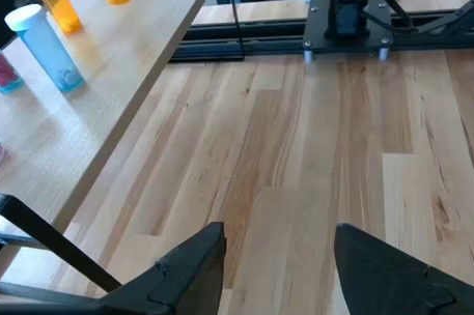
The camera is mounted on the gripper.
[request] Suppose the left side of the image were blacked out. Would the white cap at (23, 18) be hidden?
[reply] yes
[request] To centre the white cap at (23, 18) in a zoomed-in view, which direction should the image itself be dragged, left or right?
[reply] right
